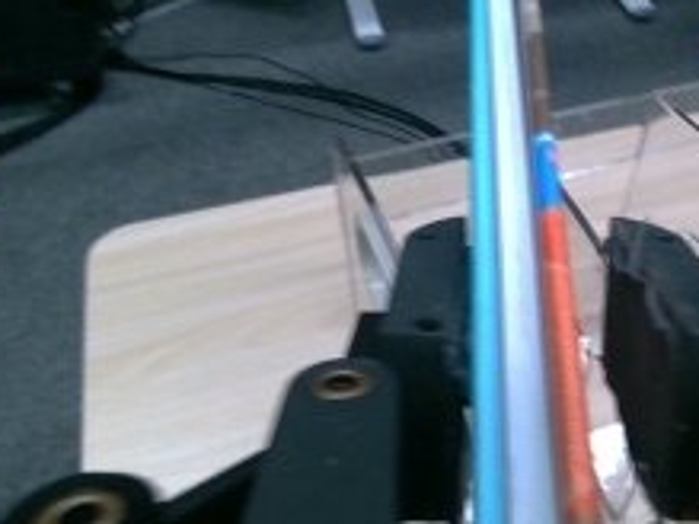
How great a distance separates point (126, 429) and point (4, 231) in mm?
1198

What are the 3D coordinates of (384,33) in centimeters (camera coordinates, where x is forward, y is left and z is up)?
(182.4, -9.7, 60.2)

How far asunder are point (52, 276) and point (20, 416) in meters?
0.286

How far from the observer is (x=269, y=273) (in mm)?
430

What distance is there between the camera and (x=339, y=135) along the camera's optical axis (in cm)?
154.6

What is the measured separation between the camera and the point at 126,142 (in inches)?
62.60

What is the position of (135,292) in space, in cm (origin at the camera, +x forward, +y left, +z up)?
(43.2, 12.1, -1.7)

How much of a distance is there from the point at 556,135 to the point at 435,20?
1.643 metres

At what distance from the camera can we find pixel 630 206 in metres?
0.357

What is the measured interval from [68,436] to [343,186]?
38.46 inches

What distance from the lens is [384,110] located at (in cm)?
159.5

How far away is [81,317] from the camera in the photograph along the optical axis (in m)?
1.275

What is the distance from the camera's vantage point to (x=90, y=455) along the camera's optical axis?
36.4cm

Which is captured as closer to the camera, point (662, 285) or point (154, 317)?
point (662, 285)

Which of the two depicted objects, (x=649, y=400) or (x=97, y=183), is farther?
(x=97, y=183)

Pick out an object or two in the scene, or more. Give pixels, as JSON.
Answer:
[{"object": "book", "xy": [515, 257]}]

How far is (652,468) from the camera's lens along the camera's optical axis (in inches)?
3.11

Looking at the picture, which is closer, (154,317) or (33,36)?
(154,317)
